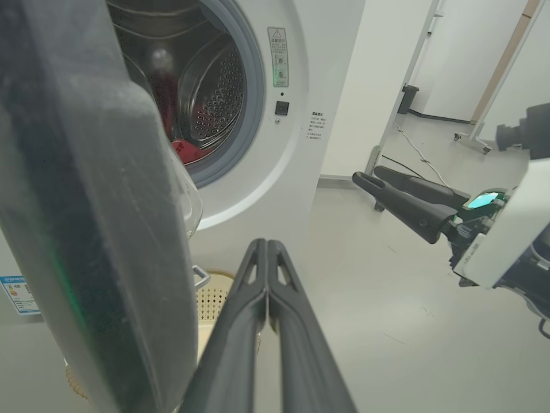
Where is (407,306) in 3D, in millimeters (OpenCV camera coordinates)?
(370, 280, 762)

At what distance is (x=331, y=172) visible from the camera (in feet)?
4.056

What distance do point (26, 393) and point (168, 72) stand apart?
693mm

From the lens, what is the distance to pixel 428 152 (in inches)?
79.30

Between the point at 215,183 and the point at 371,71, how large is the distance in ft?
2.672

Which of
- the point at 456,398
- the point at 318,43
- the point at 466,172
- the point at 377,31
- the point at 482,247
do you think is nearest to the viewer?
the point at 482,247

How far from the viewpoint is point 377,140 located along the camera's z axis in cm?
118.9

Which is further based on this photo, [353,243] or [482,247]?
[353,243]

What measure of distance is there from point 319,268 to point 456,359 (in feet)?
1.304

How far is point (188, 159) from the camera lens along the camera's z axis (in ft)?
1.732

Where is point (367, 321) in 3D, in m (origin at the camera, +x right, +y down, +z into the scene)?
(0.236, 0.295, 0.693)

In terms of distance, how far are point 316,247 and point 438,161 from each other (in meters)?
1.448

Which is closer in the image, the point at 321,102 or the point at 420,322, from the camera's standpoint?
the point at 321,102

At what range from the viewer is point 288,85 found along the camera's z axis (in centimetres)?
43.7

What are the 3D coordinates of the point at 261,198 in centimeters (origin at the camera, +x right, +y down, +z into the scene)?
(-2.5, -1.3, 51.9)

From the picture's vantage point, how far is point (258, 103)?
43.8 centimetres

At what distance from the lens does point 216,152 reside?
0.509 m

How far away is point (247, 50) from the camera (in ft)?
1.290

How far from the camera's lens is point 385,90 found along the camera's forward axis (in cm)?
106.4

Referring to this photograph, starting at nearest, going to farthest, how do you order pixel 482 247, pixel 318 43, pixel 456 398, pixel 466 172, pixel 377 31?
pixel 482 247
pixel 318 43
pixel 456 398
pixel 377 31
pixel 466 172

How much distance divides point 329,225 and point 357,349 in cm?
48.8

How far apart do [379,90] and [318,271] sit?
72.0 centimetres
